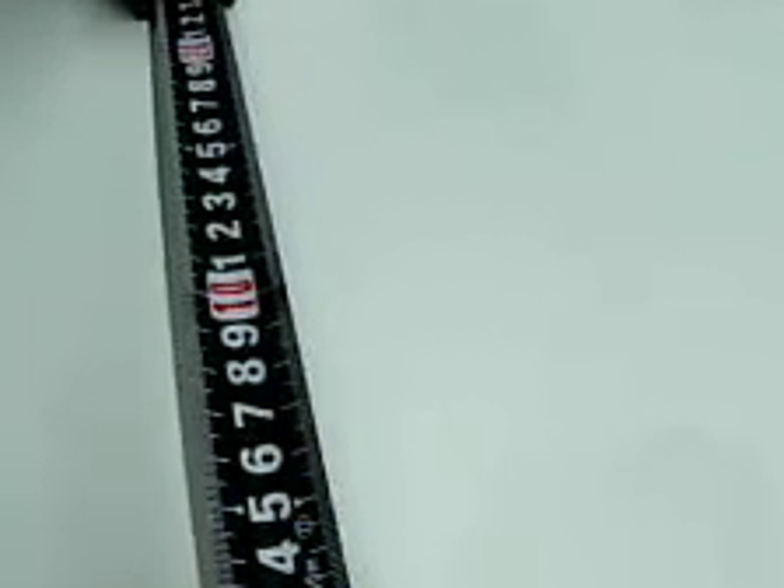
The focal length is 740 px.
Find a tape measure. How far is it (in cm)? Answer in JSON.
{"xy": [271, 565], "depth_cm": 13.6}
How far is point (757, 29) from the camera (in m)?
0.24
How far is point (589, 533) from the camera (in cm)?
14.9
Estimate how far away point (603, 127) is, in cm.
21.1
